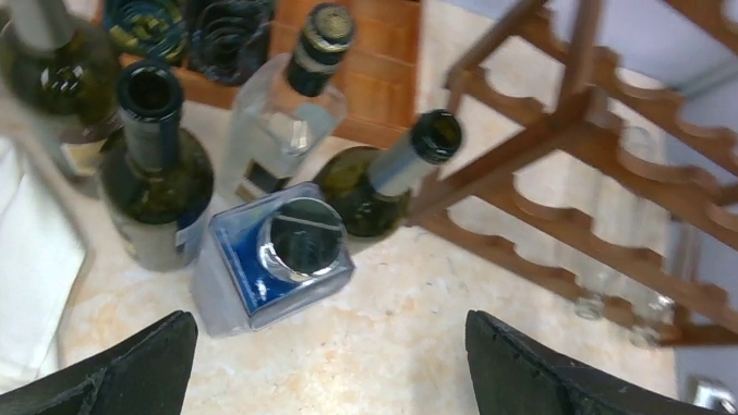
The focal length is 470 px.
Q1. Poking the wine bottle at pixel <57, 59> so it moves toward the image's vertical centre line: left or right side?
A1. Left.

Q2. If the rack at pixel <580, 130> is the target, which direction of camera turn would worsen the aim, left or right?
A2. Left.

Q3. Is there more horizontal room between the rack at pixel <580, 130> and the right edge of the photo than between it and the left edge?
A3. No.

